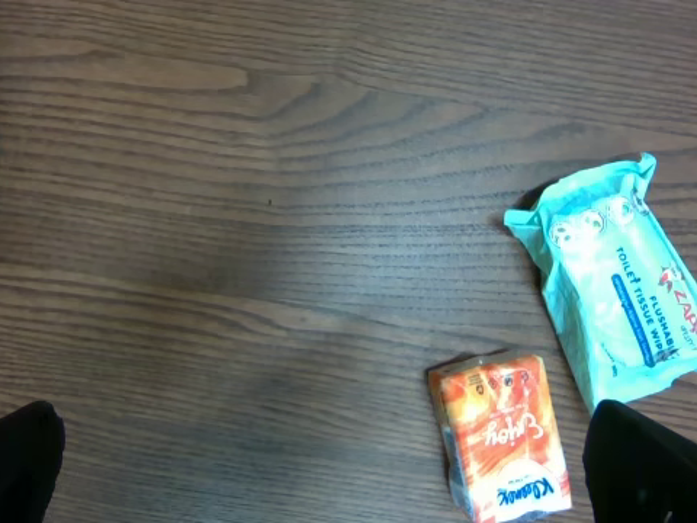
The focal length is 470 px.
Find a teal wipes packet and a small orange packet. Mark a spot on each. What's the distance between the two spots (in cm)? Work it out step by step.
Teal wipes packet: at (635, 320), depth: about 22.7 cm
Small orange packet: at (490, 390), depth: about 22.8 cm
Difference in the image plane: about 7.8 cm
Depth difference = 22.8 - 22.7 = 0.1 cm
Straight-line distance = sqrt(difference in the image plane^2 + depth difference^2) = sqrt(7.8^2 + 0.1^2) = 7.8 cm
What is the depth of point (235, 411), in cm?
25.2
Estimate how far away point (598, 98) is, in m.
0.260
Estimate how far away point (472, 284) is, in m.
0.255
